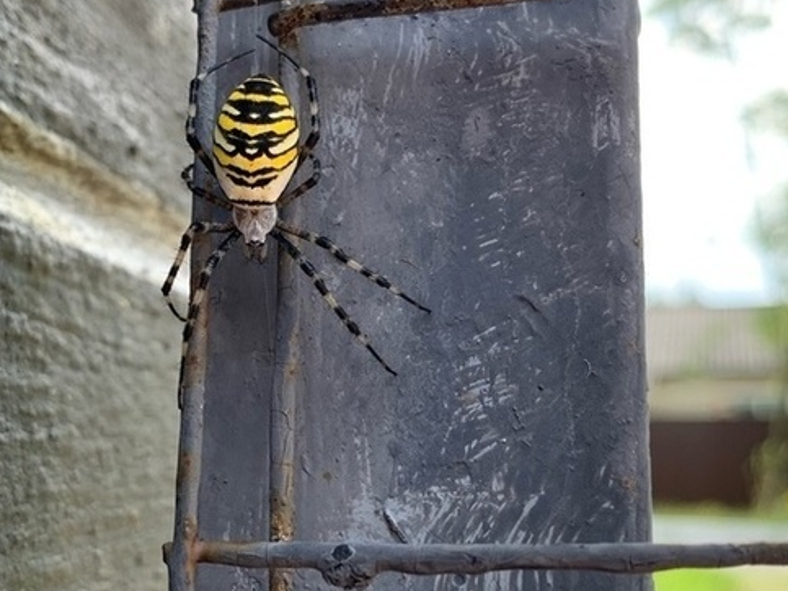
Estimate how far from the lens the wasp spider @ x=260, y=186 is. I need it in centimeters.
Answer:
18.6 centimeters
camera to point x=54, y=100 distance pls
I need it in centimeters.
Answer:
20.7 centimeters
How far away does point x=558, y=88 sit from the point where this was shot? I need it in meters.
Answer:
0.174 meters
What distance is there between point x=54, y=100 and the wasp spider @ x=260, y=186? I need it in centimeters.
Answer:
3.5 centimeters
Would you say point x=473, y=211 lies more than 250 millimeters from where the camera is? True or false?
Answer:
false
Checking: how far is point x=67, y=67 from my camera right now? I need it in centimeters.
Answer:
21.1 centimeters
